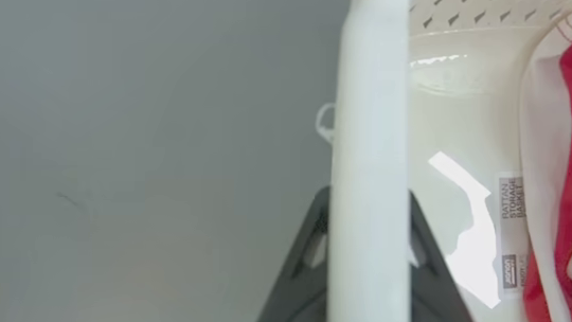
Query: Could you figure out which of the surface at [528, 225] and the surface at [163, 13] is farther away?
Result: The surface at [163, 13]
Query: How far off is the surface at [528, 225] from the surface at [266, 38]? (Unit: meters) Roughly is fine.
Result: 0.14 m
Query: Give me the range from the camera to the surface at [266, 38]. (Unit: meters) Roughly is fine.
Result: 0.24 m
Query: For this image, determine the depth of the surface at [147, 275]. (Unit: meters) Roughly is fine.
Result: 0.23 m
Query: Quick one: depth of the surface at [547, 145]? (Unit: meters) Roughly is fine.
Result: 0.19 m
